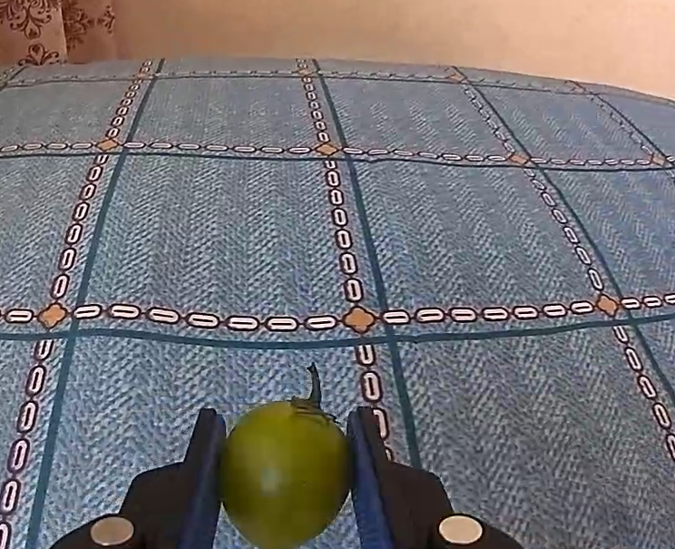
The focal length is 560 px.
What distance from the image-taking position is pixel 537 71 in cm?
107.6

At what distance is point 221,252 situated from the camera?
249 millimetres

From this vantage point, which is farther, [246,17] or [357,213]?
[246,17]

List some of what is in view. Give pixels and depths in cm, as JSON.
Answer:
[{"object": "blue checked bedspread", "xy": [200, 227], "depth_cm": 25.8}, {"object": "green tomato", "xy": [283, 475], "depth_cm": 10.2}]

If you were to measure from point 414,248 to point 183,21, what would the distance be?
35.87 inches

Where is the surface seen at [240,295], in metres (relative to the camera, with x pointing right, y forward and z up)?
(-0.041, 0.233, -0.009)

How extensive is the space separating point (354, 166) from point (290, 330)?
12.5 centimetres

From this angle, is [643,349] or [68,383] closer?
[68,383]

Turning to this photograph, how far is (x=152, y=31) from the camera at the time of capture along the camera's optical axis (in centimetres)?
97.3

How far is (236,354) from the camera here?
0.691ft

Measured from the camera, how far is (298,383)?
207mm

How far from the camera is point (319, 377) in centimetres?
20.9

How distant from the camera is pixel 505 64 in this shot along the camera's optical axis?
3.502ft

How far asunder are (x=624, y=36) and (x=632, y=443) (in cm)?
112.4

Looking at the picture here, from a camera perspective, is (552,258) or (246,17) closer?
(552,258)

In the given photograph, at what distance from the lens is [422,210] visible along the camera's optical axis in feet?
0.935

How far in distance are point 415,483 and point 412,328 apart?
5.51 inches

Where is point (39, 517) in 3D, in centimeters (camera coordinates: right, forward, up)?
(-9.3, 14.6, -7.7)
